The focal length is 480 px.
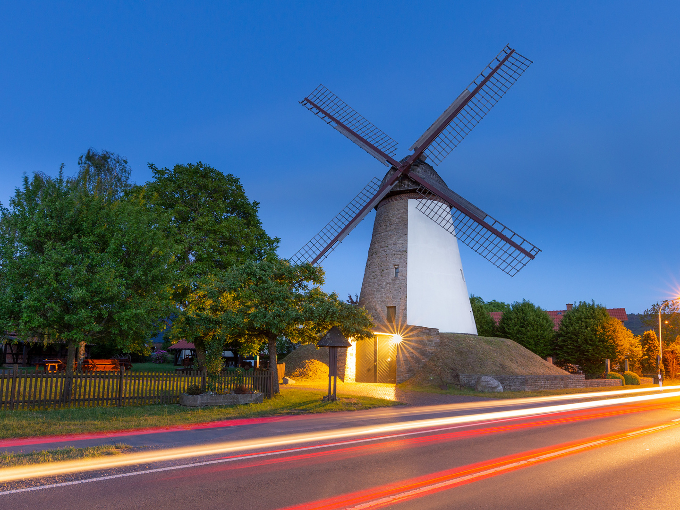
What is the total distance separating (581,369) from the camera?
4188 cm

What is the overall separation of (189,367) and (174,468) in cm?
2511

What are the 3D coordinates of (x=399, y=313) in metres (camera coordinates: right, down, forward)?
(3.95, 3.84, 31.74)

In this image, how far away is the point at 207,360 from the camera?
1781 cm

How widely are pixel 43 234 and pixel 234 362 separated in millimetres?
30398

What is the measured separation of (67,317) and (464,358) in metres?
21.3

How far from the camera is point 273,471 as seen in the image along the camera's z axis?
25.5 feet

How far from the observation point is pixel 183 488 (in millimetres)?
6729

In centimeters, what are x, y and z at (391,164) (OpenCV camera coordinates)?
(364, -643, 3408)

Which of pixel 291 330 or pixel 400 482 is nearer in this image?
pixel 400 482

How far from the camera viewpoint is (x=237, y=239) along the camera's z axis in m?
32.6

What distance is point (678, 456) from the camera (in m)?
9.51

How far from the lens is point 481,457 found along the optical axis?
355 inches

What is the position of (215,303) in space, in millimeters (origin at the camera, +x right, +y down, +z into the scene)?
(-5063, 1992, 19814)

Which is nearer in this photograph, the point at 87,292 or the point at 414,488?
the point at 414,488

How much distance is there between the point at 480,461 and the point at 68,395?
13.0m

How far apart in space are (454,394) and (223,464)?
18.9 meters

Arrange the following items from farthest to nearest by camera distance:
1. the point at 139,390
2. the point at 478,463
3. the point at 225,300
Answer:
the point at 225,300, the point at 139,390, the point at 478,463

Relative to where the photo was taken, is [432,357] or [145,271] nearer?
[145,271]

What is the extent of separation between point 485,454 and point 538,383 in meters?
21.6

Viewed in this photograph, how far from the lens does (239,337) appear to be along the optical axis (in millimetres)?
19775

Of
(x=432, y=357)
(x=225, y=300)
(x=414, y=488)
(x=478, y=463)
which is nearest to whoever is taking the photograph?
(x=414, y=488)

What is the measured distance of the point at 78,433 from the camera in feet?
37.5
